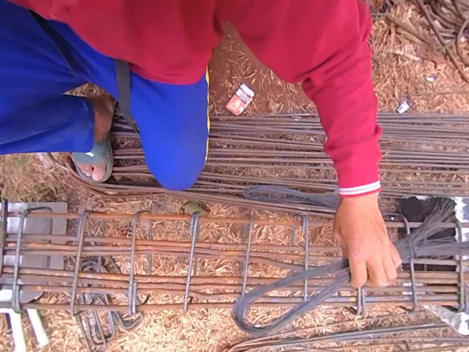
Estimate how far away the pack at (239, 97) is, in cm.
83.2
